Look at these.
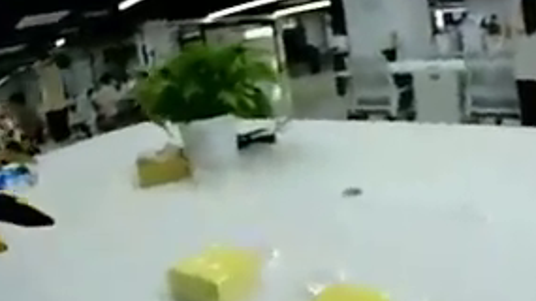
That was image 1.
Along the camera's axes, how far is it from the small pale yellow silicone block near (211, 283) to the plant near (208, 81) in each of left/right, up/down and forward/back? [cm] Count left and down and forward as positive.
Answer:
[4.9, -33.0, 52.1]
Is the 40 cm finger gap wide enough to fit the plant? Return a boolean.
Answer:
true
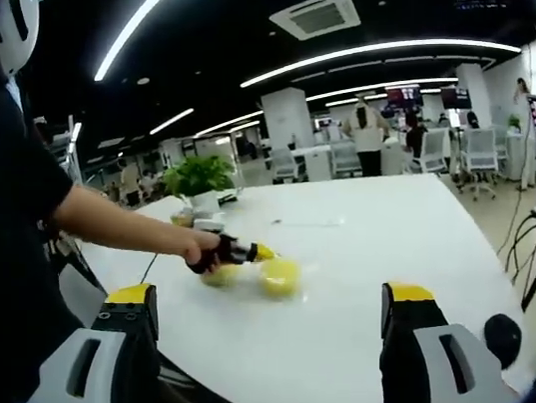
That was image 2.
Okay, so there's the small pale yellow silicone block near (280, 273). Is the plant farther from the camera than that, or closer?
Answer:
farther
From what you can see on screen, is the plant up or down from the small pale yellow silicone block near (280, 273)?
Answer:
up
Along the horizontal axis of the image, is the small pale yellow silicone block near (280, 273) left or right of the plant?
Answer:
right
